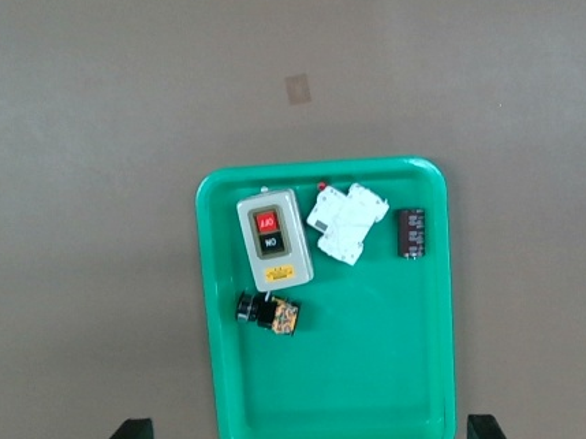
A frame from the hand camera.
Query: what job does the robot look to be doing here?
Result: It looks like it's picking or sorting small electrical parts from a tray.
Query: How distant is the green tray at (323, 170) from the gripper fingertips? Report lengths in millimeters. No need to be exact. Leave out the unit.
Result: 411
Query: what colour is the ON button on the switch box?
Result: The ON button is black.
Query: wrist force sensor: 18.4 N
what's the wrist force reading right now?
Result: 18.4 N
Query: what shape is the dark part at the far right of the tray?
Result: It's a cylinder.
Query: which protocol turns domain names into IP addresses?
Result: DNS
